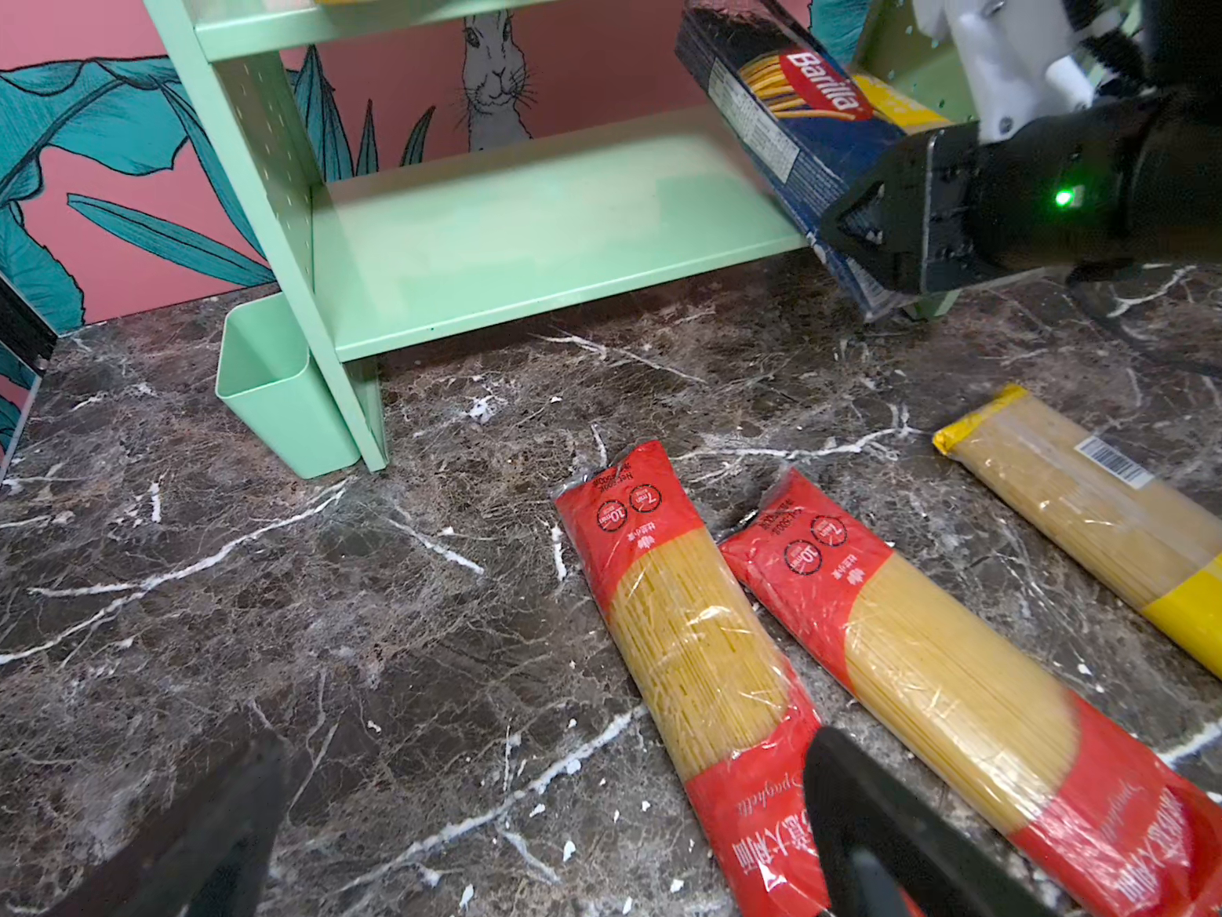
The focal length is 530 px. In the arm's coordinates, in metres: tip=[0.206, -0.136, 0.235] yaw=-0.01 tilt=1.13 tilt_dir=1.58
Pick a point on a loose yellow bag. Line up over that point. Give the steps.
Loose yellow bag: pixel (1145, 554)
Where the gripper would land: (556, 852)
Offset right in the image ~ 0.357 m
Offset up in the image ~ 0.128 m
Image right, in the arm's axes = (cos(yaw), sin(yaw)) = (cos(-0.01), sin(-0.01)) = (1.000, -0.010)
Image up, in the arm's axes = (-sin(yaw), cos(yaw)) = (0.010, 1.000)
Move = offset right * image right + offset up * image up = 0.357 * (1.000, -0.010) + 0.128 * (0.010, 1.000) = (0.358, 0.124) m
Target = tip + move = (0.206, -0.136) + (0.358, 0.124) = (0.564, -0.012) m
Length of the move = sqrt(0.358**2 + 0.124**2) = 0.379 m
Lined up before the move (within 0.02 m)? 0.379 >= 0.02, so no
